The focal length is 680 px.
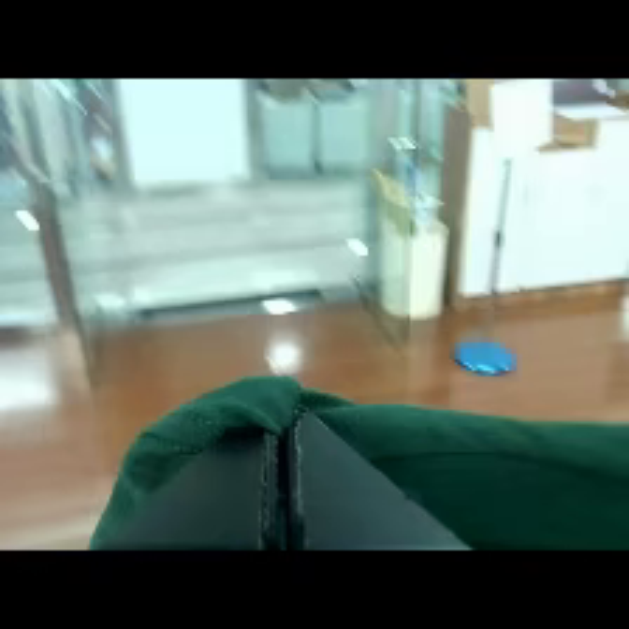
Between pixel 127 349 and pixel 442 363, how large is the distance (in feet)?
2.191

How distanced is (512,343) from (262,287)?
56.7cm

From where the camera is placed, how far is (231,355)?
4.704 feet

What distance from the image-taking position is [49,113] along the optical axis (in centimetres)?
127.0

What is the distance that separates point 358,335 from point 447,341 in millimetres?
195

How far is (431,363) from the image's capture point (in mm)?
1388

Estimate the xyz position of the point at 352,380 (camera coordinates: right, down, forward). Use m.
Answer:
(0.118, 0.110, 1.340)

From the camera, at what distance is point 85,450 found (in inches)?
46.08

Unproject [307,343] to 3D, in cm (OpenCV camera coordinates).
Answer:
(3.1, 4.0, 146.6)

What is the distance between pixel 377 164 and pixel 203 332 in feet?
1.753

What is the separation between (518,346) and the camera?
1.441 metres

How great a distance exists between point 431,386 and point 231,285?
0.514 meters

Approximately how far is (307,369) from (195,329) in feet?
0.990

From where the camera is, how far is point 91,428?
122.5cm

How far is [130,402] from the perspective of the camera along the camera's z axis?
1.289m

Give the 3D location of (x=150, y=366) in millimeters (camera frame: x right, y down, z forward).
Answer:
(-296, 85, 1399)

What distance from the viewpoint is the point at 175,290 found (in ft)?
4.995

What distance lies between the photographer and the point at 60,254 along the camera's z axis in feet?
4.412
